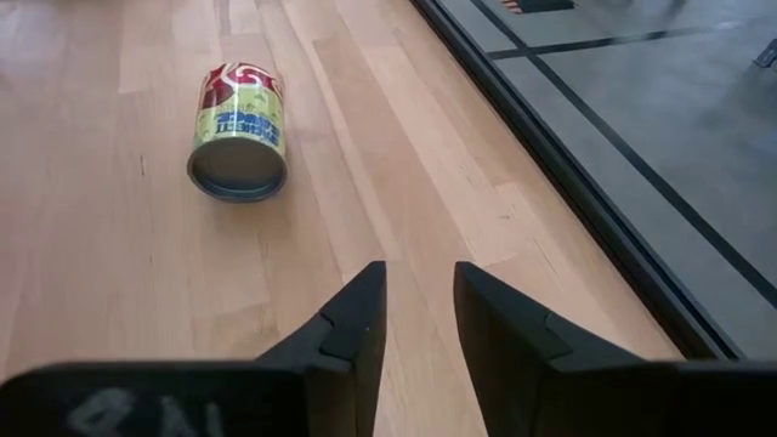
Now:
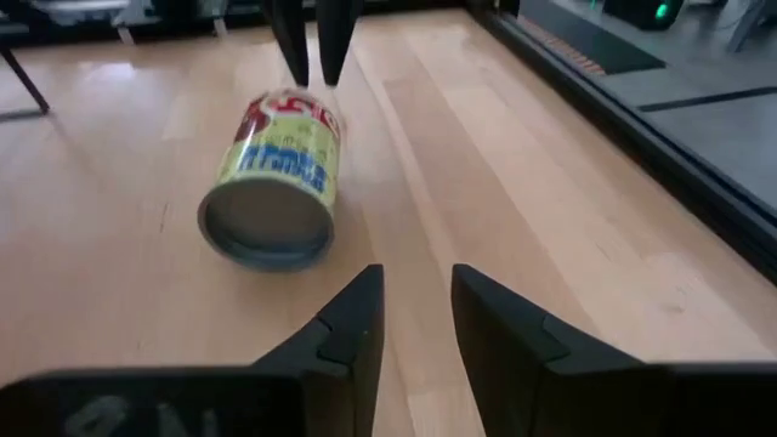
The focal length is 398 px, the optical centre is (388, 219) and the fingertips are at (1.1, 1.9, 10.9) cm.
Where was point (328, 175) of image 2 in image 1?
[280, 132]
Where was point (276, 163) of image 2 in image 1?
[244, 126]
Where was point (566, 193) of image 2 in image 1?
[450, 140]
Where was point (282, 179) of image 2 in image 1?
[250, 137]
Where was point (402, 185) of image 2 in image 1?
[331, 132]
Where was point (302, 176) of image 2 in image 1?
[263, 135]
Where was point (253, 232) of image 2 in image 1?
[226, 175]
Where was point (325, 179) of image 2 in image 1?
[279, 135]
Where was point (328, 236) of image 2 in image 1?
[282, 176]
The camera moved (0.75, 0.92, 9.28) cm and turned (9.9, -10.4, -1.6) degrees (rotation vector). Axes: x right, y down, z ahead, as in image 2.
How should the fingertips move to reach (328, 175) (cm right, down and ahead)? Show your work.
In image 1: (280, 132)
Lens distortion: small
Corrected for the turn = (280, 132) rotated by (-9.9, 10.4, 1.6) degrees = (358, 202)
Parallax in x = 358 − 328 = 30 px
Pixels from centre = 358 − 388 = -30 px
Depth = (focal length × move right − pixels from centre × move ahead) / parallax = (398 × 0.75 − (-30) × 9.28) / 30 = (298.5 − (-278.4)) / 30 = 576.9 / 30 = 19.2 cm
Right of the camera = (x − centre x) × depth / focal length = (328 − 388) × 19.2 / 398 = -2.9 cm
Down from the camera = (y − centre y) × depth / focal length = (175 − 219) × 19.2 / 398 = -2.1 cm
From the fingertips = (right, down, depth) − fingertips = (-2.9, -2.1, 19.2) − (1.1, 1.9, 10.9) = (-4.0, -4.0, 8.3) cm
Is that point where the fingertips would close? no
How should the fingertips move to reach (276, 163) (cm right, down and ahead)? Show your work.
In image 1: (244, 126)
Lens distortion: small
Corrected for the turn = (244, 126) rotated by (-9.9, 10.4, 1.6) degrees = (326, 196)
Parallax in x = 326 − 276 = 50 px
Pixels from centre = 326 − 388 = -62 px
Depth = (focal length × move right − pixels from centre × move ahead) / parallax = (398 × 0.75 − (-62) × 9.28) / 50 = (298.5 − (-575.36)) / 50 = 873.86 / 50 = 17.5 cm
Right of the camera = (x − centre x) × depth / focal length = (276 − 388) × 17.5 / 398 = -4.9 cm
Down from the camera = (y − centre y) × depth / focal length = (163 − 219) × 17.5 / 398 = -2.5 cm
From the fingertips = (right, down, depth) − fingertips = (-4.9, -2.5, 17.5) − (1.1, 1.9, 10.9) = (-6.0, -4.4, 6.6) cm
Is that point where the fingertips would close? no
